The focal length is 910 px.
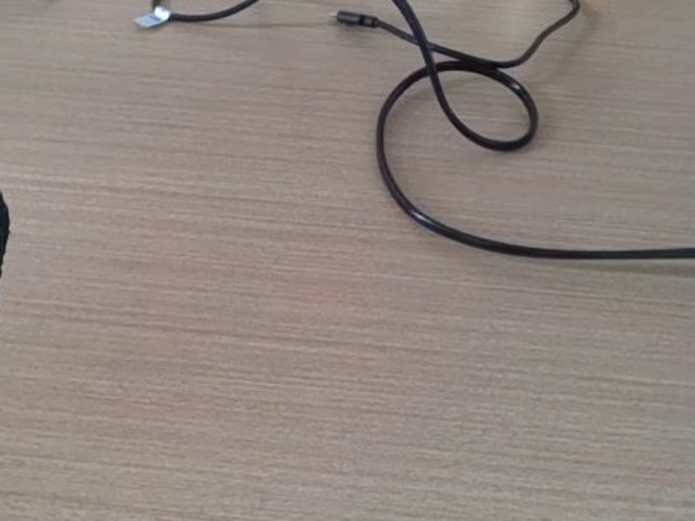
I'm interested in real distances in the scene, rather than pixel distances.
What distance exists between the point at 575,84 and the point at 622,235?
0.106 metres

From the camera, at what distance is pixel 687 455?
29.7cm

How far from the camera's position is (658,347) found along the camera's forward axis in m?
0.329

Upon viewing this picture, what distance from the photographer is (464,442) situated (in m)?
0.291

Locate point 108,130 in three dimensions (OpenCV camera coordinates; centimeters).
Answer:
(-10.3, -5.6, 38.9)

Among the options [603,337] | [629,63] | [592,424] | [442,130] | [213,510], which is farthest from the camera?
[629,63]

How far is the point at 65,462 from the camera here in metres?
0.272

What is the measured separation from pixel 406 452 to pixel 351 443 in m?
0.017

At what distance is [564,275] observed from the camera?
0.351 meters

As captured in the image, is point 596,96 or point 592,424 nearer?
point 592,424

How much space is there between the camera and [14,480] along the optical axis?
0.871 ft

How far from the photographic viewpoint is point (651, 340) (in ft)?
1.085

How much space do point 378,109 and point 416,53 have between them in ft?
0.175

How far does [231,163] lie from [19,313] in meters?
0.111

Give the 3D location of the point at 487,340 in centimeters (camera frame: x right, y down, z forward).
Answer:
(4.8, 2.8, 32.3)

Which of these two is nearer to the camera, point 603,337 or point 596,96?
point 603,337

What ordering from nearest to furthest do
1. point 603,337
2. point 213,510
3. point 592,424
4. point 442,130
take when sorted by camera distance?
point 213,510 → point 592,424 → point 603,337 → point 442,130

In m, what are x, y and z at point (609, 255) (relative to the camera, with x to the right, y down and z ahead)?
(0.099, -0.002, 0.355)

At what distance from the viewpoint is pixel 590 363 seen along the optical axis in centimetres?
32.0

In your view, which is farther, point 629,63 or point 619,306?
point 629,63

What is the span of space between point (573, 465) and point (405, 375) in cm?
5.9

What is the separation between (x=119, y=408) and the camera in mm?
287

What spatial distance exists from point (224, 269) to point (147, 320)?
36 millimetres
